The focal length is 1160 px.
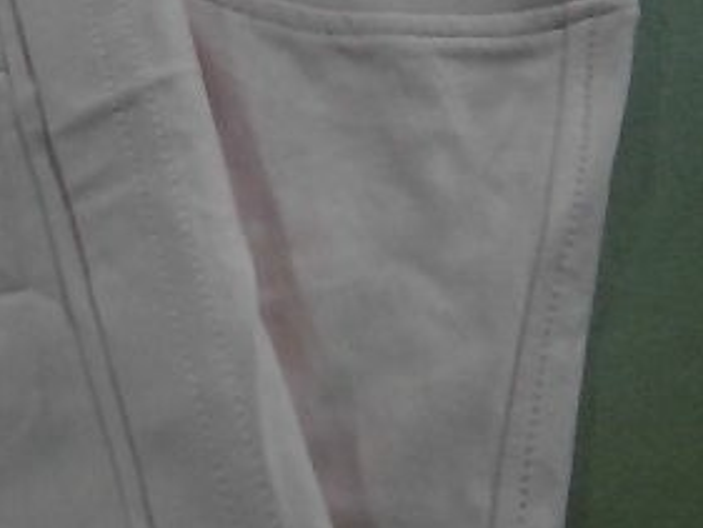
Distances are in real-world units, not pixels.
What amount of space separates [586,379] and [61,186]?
0.311 ft

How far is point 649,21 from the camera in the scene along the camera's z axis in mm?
214

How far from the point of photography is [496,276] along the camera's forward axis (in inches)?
7.95

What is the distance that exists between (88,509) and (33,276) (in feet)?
0.130

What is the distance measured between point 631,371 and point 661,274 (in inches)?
0.70

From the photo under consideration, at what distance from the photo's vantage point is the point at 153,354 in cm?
19.4

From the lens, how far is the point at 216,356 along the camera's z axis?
0.638 ft

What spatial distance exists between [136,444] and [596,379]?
0.077 m

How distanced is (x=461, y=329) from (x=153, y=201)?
0.057m

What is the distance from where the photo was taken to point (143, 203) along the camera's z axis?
0.199 metres

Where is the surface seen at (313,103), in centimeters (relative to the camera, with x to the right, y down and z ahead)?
(-0.7, -2.9, 20.6)

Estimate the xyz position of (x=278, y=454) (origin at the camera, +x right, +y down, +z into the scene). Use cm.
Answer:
(-1.2, 3.1, 19.3)

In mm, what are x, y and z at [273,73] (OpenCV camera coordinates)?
(-14, -34, 207)

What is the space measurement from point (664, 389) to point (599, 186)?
0.035 m

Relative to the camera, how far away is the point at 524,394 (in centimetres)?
19.8

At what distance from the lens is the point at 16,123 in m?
0.201

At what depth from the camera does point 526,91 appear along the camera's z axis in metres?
0.209

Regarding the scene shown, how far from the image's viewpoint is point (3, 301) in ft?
0.640
